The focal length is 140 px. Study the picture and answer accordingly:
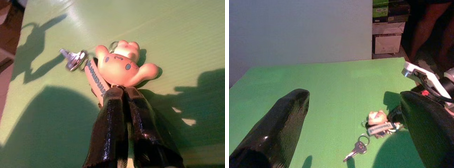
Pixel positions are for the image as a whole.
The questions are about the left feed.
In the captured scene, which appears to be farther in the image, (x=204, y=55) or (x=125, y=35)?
(x=125, y=35)

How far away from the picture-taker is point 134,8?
0.172m

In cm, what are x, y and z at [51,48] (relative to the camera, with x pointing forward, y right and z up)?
(22.7, -9.8, 5.4)

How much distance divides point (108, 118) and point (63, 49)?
0.534 ft

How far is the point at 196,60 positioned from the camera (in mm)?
110

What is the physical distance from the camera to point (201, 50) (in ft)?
0.369

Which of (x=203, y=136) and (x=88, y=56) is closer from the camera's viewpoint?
(x=203, y=136)

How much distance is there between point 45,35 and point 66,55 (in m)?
0.106

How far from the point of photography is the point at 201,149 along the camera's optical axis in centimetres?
8.7

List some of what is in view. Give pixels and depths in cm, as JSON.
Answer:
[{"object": "pale cartoon charm", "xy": [124, 66], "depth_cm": 11.0}, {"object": "lettered tag", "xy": [95, 78], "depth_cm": 12.7}, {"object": "keys", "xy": [105, 71], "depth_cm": 11.7}, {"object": "single silver key", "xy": [72, 59], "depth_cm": 17.6}]

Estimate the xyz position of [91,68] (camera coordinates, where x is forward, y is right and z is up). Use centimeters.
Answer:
(13.4, -2.0, 1.3)

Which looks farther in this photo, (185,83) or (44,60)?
(44,60)

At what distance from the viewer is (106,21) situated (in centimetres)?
18.9

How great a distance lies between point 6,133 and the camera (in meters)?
0.199

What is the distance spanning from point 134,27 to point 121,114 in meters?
0.122

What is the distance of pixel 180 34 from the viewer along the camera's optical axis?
12.8 cm

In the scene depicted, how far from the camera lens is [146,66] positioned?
4.30 inches

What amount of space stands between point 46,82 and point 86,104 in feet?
0.282
